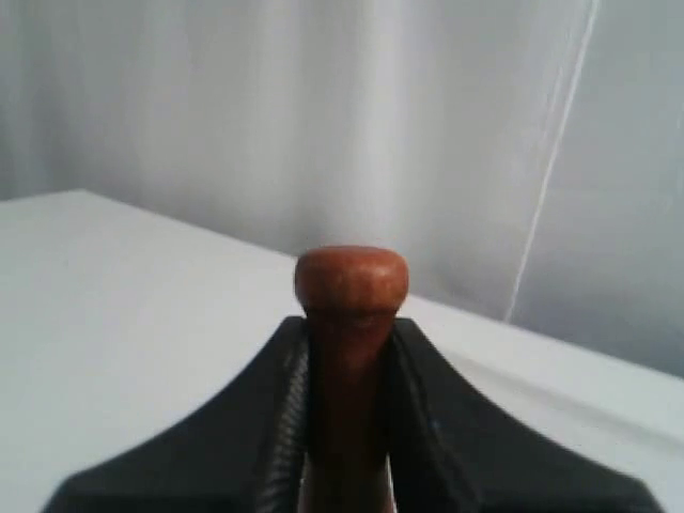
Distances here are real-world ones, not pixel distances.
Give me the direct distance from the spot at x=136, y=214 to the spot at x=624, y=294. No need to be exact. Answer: Just about 72 centimetres.
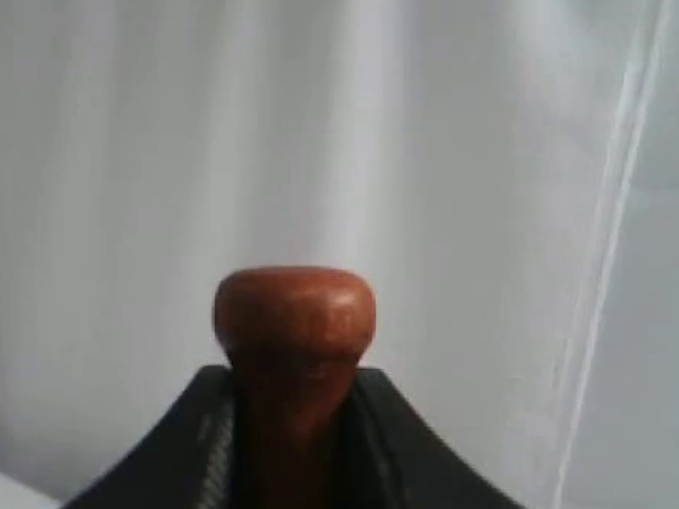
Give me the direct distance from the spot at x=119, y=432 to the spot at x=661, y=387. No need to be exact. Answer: Just about 58 centimetres.
